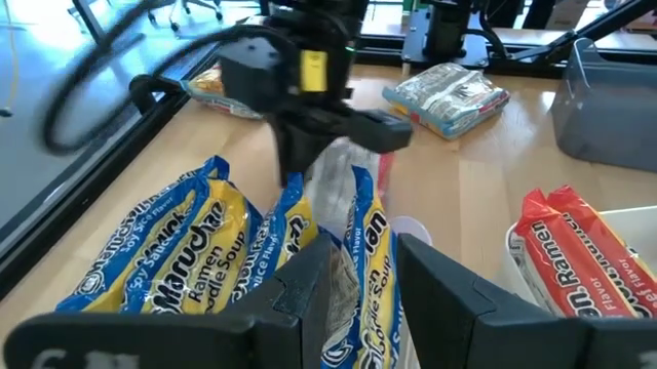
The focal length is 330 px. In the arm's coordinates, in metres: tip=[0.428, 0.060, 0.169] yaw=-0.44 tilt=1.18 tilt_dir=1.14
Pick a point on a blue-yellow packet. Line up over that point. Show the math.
Blue-yellow packet: at (368, 349)
Where the gripper would land: (357, 331)
Gap right in the image: about 0.004 m
Gap up in the image: about -0.007 m
Image right, in the arm's axes = (cos(yaw), sin(yaw)) = (cos(-0.44), sin(-0.44)) = (0.905, -0.426)
Image up, in the arm's axes = (-sin(yaw), cos(yaw)) = (0.426, 0.905)
Move = gap right * image right + gap up * image up = 0.004 * (0.905, -0.426) + (-0.007) * (0.426, 0.905) = (0.001, -0.008) m
Goal = tip + move = (0.428, 0.060) + (0.001, -0.008) = (0.429, 0.052) m
Length of the move = sqrt(0.001^2 + (-0.008)^2) = 0.008 m
Lined up before the move (within 0.02 m)? 0.008 < 0.02, so yes
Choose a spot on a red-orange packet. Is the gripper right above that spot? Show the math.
Red-orange packet: at (571, 285)
Where the gripper would land: (357, 331)
Gap right in the image: about 0.104 m
Gap up in the image: about 0.018 m
Image right, in the arm's axes = (cos(yaw), sin(yaw)) = (cos(-0.44), sin(-0.44)) = (0.905, -0.426)
Image up, in the arm's axes = (-sin(yaw), cos(yaw)) = (0.426, 0.905)
Move = gap right * image right + gap up * image up = 0.104 * (0.905, -0.426) + 0.018 * (0.426, 0.905) = (0.102, -0.028) m
Goal = tip + move = (0.428, 0.060) + (0.102, -0.028) = (0.530, 0.032) m
Length of the move = sqrt(0.102^2 + (-0.028)^2) = 0.106 m
Lined up (within 0.02 m)? 0.106 >= 0.02, so no
